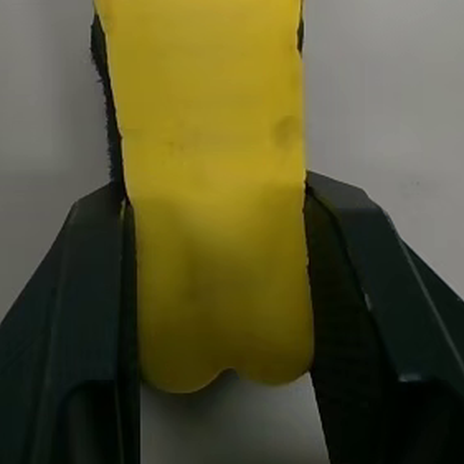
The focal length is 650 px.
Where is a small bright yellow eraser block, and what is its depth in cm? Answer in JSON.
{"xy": [198, 18], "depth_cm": 9.0}
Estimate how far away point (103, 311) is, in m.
0.067
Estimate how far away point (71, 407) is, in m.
0.061
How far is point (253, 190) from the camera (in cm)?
8.8
